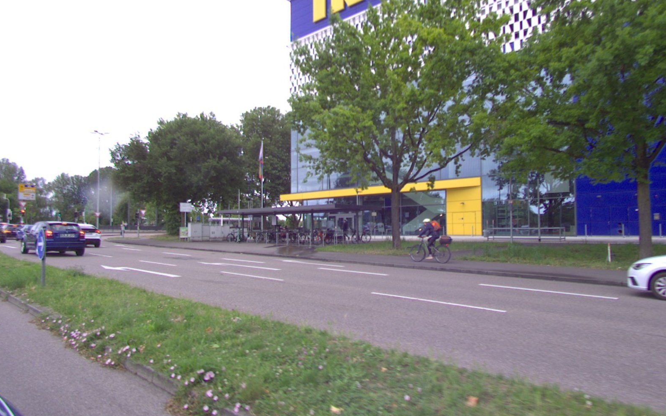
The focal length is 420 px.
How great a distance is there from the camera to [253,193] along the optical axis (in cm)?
6787

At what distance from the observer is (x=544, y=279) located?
511 inches

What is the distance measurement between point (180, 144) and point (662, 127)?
33157mm

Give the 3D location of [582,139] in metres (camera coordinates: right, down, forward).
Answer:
(9.24, -2.46, 15.29)

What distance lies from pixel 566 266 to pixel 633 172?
4.46 m

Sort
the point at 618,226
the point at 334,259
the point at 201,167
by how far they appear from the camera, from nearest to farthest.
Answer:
the point at 334,259
the point at 618,226
the point at 201,167

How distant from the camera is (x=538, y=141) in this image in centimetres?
1572

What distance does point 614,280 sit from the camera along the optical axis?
1182cm

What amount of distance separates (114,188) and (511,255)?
34189 millimetres

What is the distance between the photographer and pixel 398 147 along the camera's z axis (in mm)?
25884

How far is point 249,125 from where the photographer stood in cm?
6727

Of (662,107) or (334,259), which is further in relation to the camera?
(334,259)

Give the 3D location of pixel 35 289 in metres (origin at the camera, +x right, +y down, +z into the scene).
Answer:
(-5.58, 1.49, 8.14)

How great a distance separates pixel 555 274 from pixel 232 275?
394 inches

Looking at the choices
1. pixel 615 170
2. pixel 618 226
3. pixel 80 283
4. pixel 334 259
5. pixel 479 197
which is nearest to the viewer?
pixel 80 283

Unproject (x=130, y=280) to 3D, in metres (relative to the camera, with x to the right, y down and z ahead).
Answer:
(-5.09, 1.78, 10.83)

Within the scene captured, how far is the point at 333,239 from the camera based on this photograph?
1189 inches

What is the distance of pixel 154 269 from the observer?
46.4 ft

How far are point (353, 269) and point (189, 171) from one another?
25688 millimetres

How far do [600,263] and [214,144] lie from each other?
99.6 feet

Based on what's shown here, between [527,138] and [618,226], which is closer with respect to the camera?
[527,138]

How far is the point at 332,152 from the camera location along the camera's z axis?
2093 cm

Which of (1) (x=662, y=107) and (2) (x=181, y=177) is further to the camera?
(2) (x=181, y=177)
